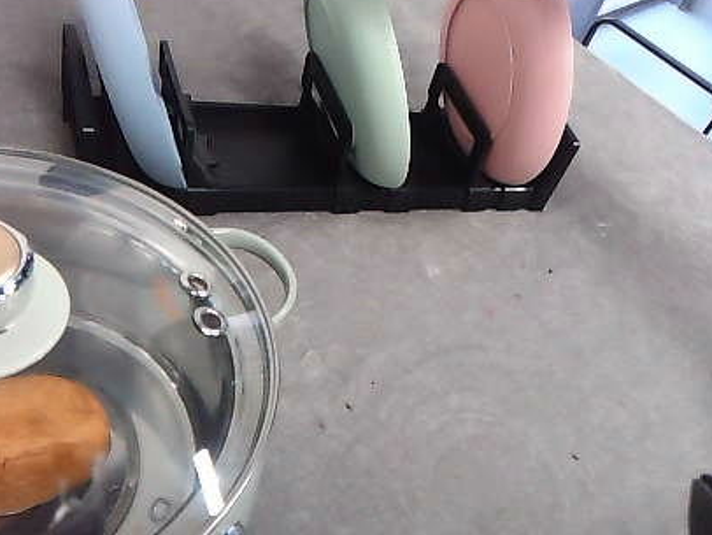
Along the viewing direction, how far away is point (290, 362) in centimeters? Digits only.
54.9
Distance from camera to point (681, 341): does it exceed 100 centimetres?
no
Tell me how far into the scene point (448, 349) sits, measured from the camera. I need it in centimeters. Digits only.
59.5
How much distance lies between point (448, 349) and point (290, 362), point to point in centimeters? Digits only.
12.4
